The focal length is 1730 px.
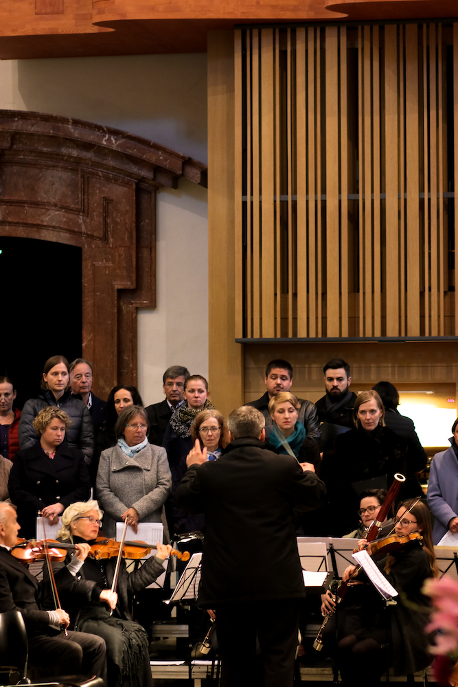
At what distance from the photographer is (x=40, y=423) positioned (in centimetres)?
1138

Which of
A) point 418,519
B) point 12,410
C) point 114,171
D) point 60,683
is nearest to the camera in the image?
point 60,683

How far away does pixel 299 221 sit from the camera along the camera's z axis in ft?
47.6

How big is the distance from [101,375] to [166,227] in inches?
60.8

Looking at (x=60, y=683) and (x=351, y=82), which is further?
(x=351, y=82)

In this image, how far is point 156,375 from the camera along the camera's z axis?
1636 cm

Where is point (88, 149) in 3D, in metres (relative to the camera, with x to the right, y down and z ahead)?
(-1.31, -1.81, 16.11)

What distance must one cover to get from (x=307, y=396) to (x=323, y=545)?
201 inches

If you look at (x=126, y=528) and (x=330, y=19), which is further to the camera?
(x=330, y=19)

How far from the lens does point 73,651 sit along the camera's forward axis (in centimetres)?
896

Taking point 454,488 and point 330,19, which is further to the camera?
point 330,19

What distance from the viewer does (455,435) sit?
11227mm

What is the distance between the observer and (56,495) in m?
11.3

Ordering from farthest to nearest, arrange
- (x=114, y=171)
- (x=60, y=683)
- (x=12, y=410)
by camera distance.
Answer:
(x=114, y=171), (x=12, y=410), (x=60, y=683)

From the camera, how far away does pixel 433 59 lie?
46.8ft

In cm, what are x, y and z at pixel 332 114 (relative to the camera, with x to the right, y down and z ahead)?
(87, -192, 1446)

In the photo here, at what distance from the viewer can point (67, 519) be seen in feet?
31.9

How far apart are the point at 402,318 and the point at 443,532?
3516 millimetres

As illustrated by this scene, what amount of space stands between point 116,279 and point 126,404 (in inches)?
158

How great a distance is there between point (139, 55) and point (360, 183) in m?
3.09

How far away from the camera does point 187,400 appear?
11.9m

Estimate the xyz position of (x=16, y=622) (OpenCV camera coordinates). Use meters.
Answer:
(-1.00, 1.31, 8.10)

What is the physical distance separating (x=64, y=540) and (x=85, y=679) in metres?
1.49
